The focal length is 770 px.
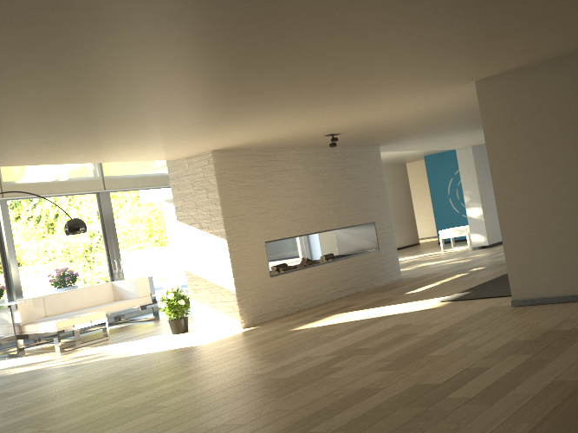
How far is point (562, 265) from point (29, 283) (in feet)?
24.6

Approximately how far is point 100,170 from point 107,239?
1115 mm

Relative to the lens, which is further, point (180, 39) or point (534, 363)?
point (534, 363)

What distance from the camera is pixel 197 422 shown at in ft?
13.9

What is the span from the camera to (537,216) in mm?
6435

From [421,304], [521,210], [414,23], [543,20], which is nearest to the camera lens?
[414,23]

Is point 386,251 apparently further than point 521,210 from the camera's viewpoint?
Yes

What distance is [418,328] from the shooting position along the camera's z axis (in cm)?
627

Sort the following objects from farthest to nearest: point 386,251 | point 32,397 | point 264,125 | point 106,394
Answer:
point 386,251 > point 264,125 > point 32,397 > point 106,394

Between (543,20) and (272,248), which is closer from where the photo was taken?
(543,20)

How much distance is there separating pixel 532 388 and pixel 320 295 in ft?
18.9

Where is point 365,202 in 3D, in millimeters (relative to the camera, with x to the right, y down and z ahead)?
(1056, -197, 10727)

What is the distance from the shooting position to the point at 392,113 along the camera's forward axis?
25.6 feet

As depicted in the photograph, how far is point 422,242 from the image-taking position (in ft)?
70.3

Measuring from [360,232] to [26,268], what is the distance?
4.82 meters

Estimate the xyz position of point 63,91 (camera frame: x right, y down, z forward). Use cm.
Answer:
(-127, -71, 430)

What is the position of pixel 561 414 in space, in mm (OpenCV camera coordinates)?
(1156, 840, 3291)

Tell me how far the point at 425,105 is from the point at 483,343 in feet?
10.3

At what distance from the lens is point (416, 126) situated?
31.2 ft

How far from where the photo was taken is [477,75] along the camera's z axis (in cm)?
639

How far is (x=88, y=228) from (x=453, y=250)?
24.5ft

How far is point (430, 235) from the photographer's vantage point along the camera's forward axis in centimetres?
2322

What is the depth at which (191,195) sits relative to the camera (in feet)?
27.8
